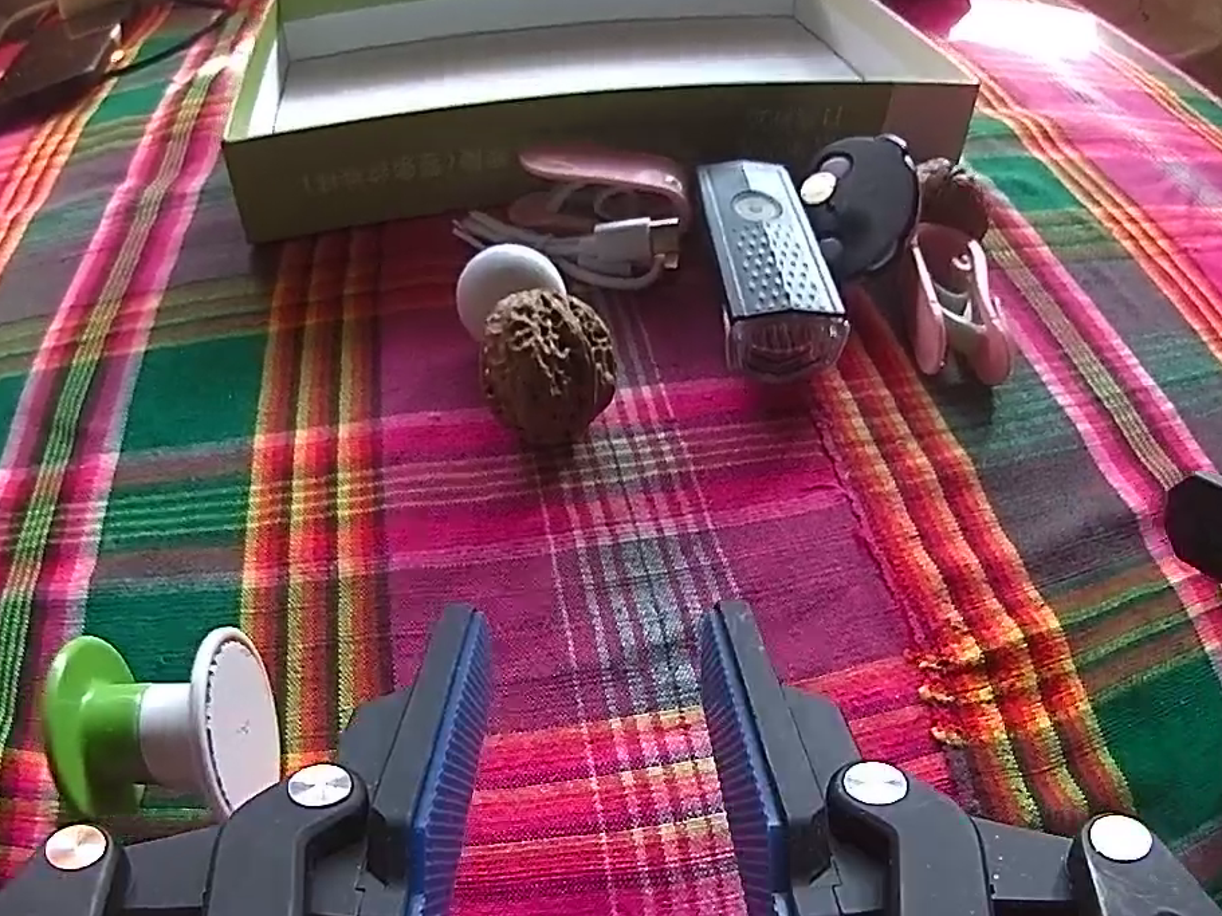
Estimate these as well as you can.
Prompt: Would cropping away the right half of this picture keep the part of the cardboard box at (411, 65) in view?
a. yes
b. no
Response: a.

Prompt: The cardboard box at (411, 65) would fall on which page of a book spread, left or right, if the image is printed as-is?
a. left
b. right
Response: a.

